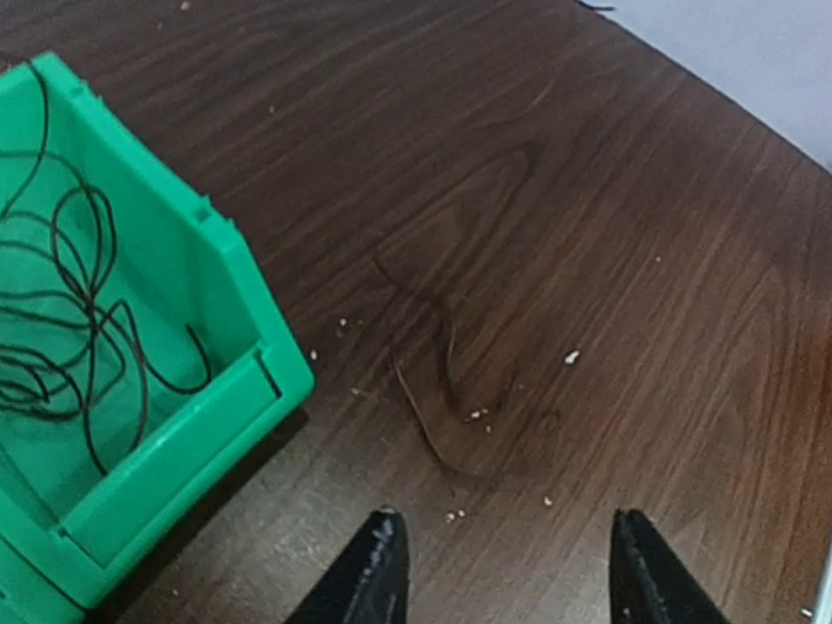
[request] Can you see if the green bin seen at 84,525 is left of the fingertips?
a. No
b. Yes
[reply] b. Yes
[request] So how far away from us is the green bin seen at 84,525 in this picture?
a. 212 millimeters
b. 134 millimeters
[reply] b. 134 millimeters
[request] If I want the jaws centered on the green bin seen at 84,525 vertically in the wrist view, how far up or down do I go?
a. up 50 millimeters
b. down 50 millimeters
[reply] b. down 50 millimeters
